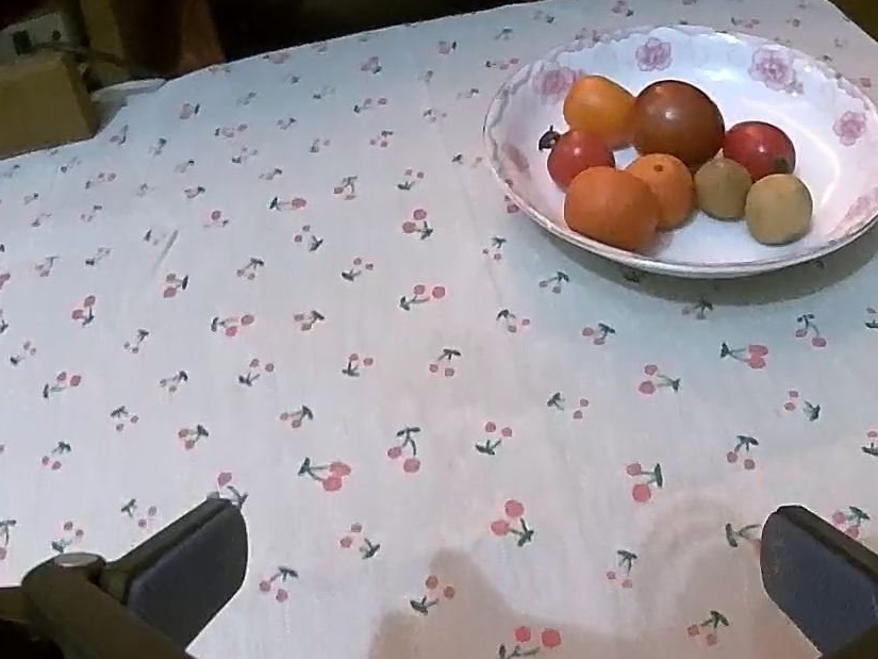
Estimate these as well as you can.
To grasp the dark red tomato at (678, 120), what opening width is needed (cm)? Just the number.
4.1
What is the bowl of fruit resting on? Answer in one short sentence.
It is resting on a table covered with a cherry-patterned cloth.
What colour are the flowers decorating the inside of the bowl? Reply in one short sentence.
The flowers are pink.
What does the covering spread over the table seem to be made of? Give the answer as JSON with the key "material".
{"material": "fabric"}
